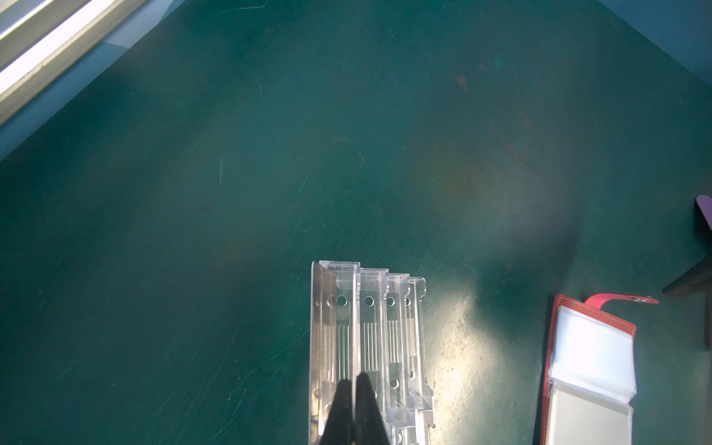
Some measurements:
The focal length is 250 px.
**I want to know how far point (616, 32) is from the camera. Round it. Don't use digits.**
Thirty-eight centimetres

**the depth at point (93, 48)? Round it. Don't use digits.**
Twenty-two centimetres

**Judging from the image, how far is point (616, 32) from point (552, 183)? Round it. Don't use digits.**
Twenty-nine centimetres

